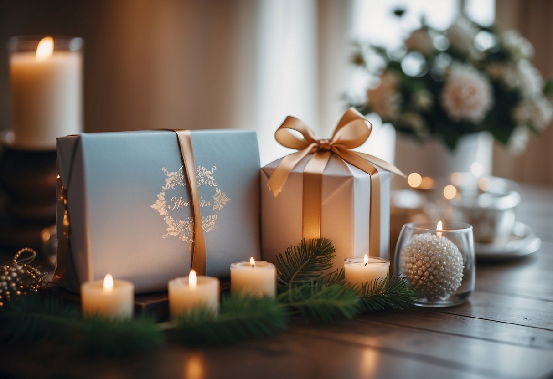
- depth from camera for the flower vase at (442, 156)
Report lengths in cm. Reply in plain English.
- Around 121.8 cm.
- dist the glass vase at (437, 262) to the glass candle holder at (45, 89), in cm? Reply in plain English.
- About 49.8 cm.
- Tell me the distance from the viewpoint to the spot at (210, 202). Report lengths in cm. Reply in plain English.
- It's 80.3 cm away.
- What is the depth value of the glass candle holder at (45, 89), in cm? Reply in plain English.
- Roughly 99.5 cm.
